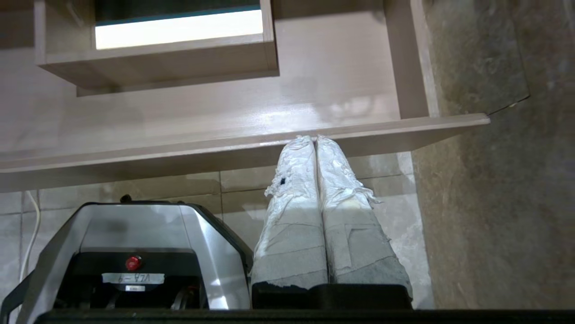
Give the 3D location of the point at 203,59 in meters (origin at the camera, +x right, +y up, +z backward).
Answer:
(-0.164, 0.199, -0.554)

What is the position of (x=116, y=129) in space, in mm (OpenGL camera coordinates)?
(-363, 71, -605)

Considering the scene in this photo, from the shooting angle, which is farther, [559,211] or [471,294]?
[471,294]

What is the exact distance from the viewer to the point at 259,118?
2.036 ft

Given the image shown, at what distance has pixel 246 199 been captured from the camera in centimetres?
83.1

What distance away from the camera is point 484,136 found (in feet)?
1.781

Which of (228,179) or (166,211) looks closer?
(166,211)

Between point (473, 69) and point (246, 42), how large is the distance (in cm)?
43.5

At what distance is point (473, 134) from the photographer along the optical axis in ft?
1.897

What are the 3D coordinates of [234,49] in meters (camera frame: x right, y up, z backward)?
(-0.100, 0.209, -0.529)

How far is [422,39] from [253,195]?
1.841 ft

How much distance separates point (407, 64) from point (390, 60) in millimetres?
79

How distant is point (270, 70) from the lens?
62.9 cm

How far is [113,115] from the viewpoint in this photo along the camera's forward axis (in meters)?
0.607

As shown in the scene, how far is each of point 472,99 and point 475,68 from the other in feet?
0.191

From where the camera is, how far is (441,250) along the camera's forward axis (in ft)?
2.473

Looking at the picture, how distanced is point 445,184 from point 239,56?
22.13 inches

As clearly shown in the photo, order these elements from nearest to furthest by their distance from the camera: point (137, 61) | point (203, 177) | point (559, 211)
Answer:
point (559, 211), point (137, 61), point (203, 177)

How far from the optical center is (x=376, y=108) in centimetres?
62.3

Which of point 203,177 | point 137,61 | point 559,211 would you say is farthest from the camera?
point 203,177

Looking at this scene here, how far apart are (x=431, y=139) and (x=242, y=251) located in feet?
1.446

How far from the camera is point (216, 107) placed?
0.620 meters

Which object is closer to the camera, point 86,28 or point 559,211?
point 559,211
